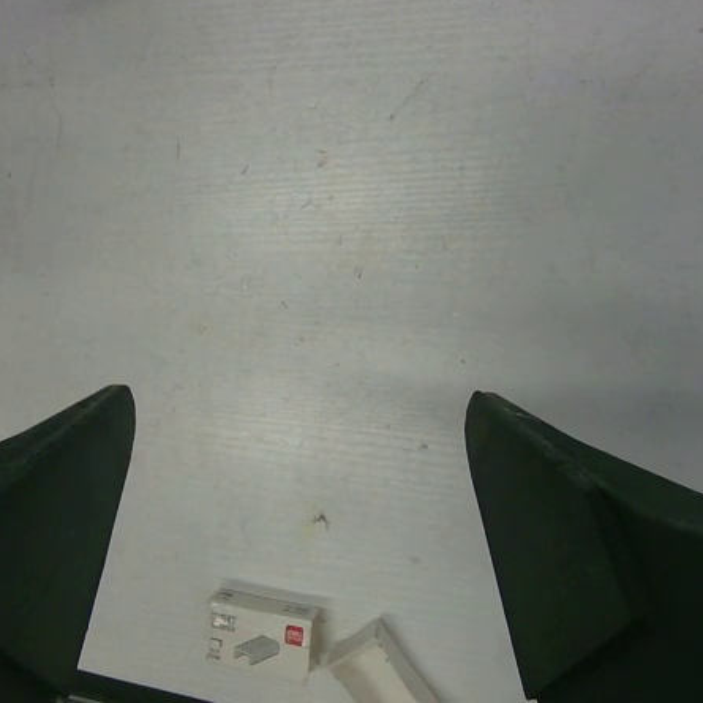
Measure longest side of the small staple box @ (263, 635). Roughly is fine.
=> 5 cm
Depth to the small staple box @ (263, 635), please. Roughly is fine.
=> 29 cm
